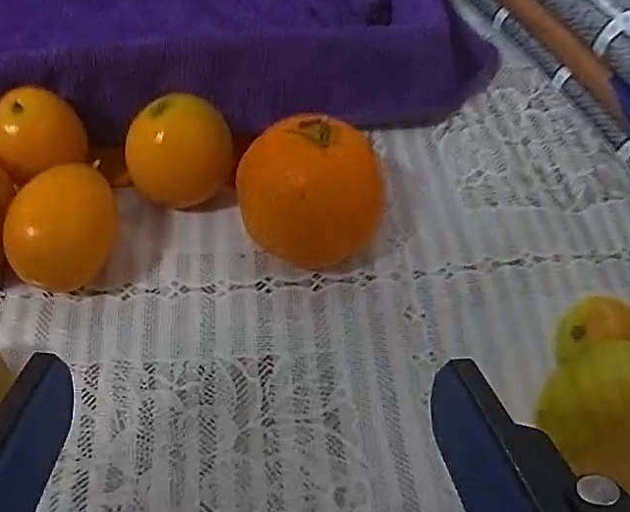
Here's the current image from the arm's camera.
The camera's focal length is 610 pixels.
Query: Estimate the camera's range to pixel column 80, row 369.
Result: That's 15.3 centimetres.
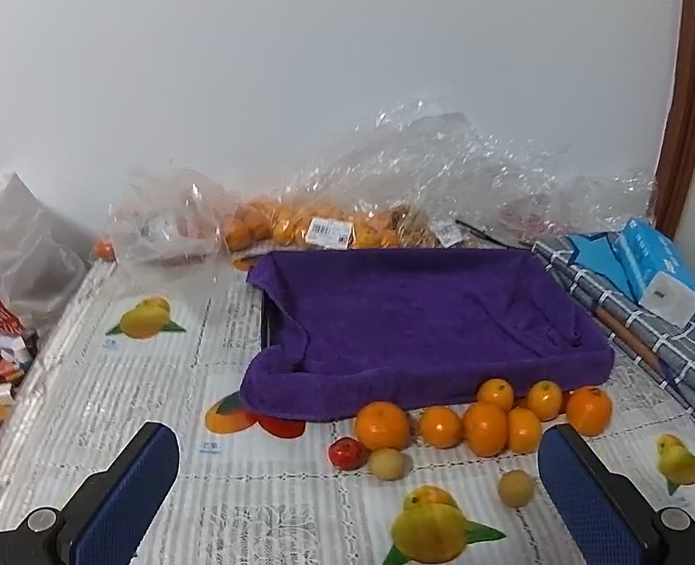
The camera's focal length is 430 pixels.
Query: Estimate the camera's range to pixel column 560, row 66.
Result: That's 57.2 centimetres.
